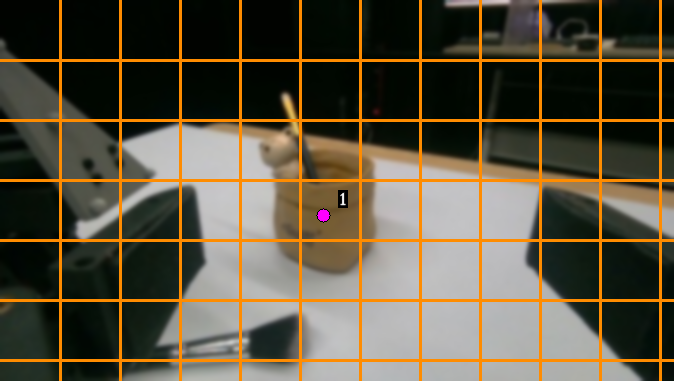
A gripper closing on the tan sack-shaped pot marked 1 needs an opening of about 78 millimetres.
